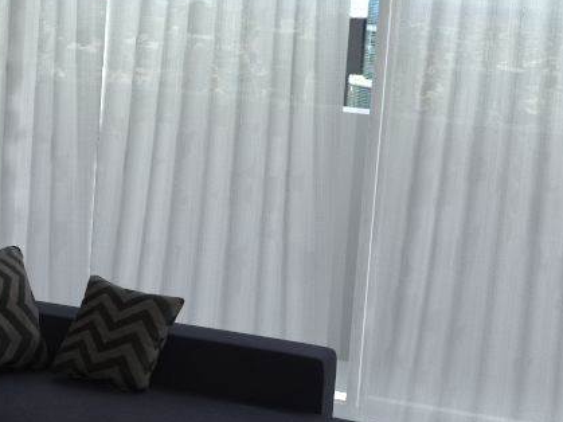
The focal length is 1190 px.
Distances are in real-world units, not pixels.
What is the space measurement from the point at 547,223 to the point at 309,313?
110 cm

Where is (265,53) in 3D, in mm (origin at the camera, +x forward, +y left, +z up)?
(5041, 68, 673)

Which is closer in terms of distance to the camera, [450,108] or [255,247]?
[450,108]

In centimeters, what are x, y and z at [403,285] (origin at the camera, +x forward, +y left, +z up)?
(484, -50, -30)

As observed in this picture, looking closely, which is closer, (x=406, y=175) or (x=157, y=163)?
(x=406, y=175)

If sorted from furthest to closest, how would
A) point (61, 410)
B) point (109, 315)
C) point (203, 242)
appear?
point (203, 242), point (109, 315), point (61, 410)

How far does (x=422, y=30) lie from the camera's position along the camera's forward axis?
187 inches

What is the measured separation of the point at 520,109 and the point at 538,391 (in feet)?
3.74

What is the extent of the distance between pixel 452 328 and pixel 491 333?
0.52ft

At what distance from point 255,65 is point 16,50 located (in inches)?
44.2

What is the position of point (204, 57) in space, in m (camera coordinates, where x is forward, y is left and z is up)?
(5.11, 0.33, 0.66)

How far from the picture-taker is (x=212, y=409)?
4.33 metres

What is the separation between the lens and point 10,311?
4574mm

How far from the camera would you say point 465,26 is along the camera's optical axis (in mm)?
4648

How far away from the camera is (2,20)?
5.42 m

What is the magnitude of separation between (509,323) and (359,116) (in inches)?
41.8

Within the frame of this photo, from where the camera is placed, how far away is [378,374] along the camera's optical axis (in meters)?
4.98

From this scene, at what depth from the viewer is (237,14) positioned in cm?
506

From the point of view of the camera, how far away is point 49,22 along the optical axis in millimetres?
5320

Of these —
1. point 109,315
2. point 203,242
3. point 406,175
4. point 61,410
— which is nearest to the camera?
point 61,410

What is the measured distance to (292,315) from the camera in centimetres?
511

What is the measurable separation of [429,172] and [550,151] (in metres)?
0.50
